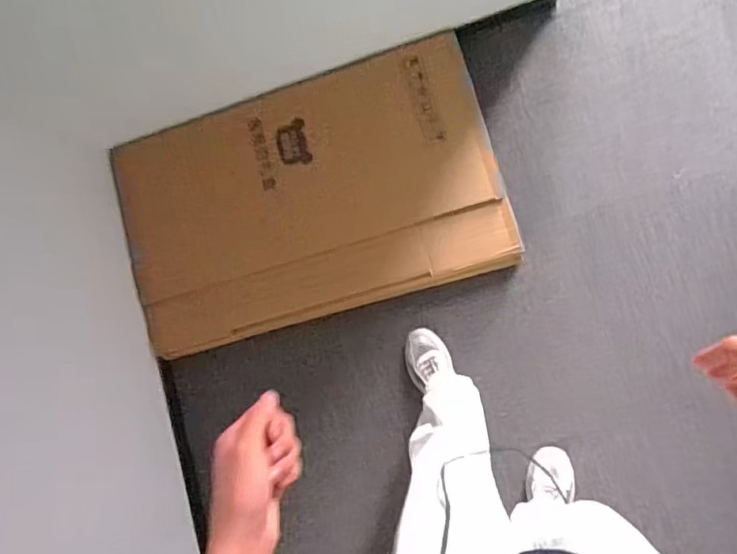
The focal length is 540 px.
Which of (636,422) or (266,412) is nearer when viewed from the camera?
(266,412)

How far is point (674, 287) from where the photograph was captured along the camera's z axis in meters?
1.286

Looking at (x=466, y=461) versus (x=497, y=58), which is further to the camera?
(x=497, y=58)

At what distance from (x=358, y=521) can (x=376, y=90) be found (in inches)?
41.79

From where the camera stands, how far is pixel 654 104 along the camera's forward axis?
1350 millimetres

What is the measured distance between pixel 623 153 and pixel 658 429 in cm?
67.1

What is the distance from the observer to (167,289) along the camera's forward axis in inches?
53.35

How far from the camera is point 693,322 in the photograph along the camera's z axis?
126.6 centimetres

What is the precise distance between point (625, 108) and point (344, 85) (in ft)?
2.326

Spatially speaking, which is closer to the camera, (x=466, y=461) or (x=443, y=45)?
(x=466, y=461)

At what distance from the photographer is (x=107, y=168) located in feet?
4.510

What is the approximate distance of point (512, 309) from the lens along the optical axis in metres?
1.322

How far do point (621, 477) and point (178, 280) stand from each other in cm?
117.4

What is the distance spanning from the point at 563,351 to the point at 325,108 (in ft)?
2.766

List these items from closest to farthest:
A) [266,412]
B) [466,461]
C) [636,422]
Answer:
1. [266,412]
2. [466,461]
3. [636,422]

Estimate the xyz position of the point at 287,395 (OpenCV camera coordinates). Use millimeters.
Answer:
(-208, 303, 1387)

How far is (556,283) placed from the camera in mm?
1323

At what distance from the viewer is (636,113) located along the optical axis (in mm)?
1351

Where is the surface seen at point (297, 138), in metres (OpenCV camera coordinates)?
(-0.179, -0.349, 1.365)

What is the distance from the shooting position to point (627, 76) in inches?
53.54

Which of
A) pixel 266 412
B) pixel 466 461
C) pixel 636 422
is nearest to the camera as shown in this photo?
pixel 266 412

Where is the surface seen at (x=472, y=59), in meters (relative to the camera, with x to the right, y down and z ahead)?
(0.266, -0.555, 1.381)

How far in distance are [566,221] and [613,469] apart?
23.57 inches
